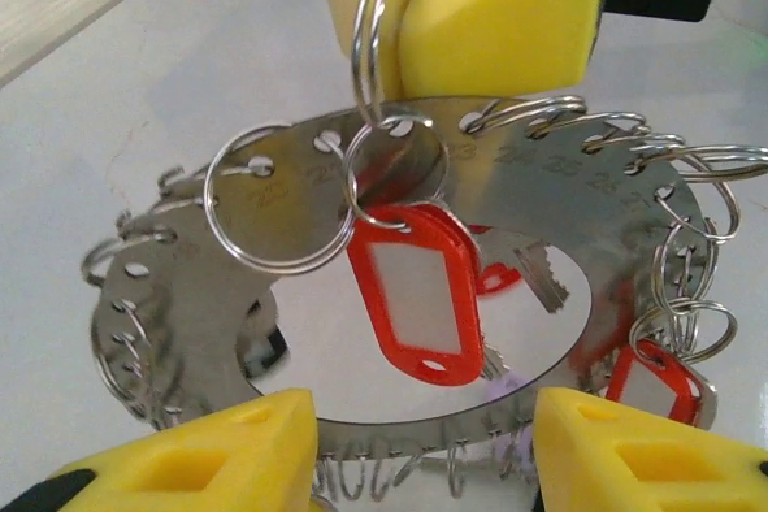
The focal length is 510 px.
Q: If the red-tagged key located at column 417, row 270 and the red tag located at column 656, row 386 were packed in a box in reverse order from how the photo shows them, which side would the red-tagged key located at column 417, row 270 be on, left or right?
1. right 2. left
A: 1
Q: If a level laser beam moves upward across the image from its bottom, which of the red tag located at column 656, row 386 or the red-tagged key located at column 417, row 270 does it cross first?
1. the red-tagged key 2. the red tag
A: 2
Q: Suppose the red-tagged key located at column 417, row 270 slid a tiny bit right within the picture. Would its on-screen distance from the red tag located at column 656, row 386 grow?
1. no 2. yes
A: 1
